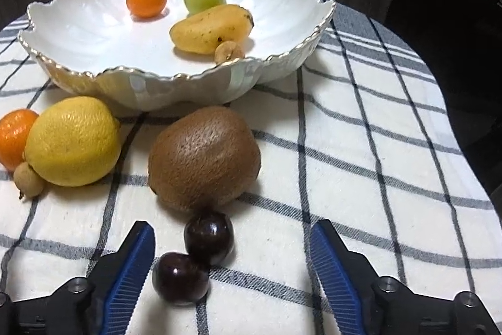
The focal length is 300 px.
Question: What's the z-distance of the white scalloped bowl seen at (72, 40) from the camera, in centimeters? No need to be exact. Answer in a sentence.
Answer: The white scalloped bowl seen at (72, 40) sits 26 cm from the camera.

Question: How do the kiwi seen at (204, 158) and the yellow mango seen at (210, 35) compare, which is closer to the camera? Answer in a sentence.
Answer: For the kiwi seen at (204, 158) versus the yellow mango seen at (210, 35), closer to the camera is the kiwi.

Question: How far is the small brown longan seen at (228, 51) from where the picture was taken, in centimeters? No need to be exact. Answer in a sentence.
Answer: The camera is separated from the small brown longan seen at (228, 51) by 23 cm.

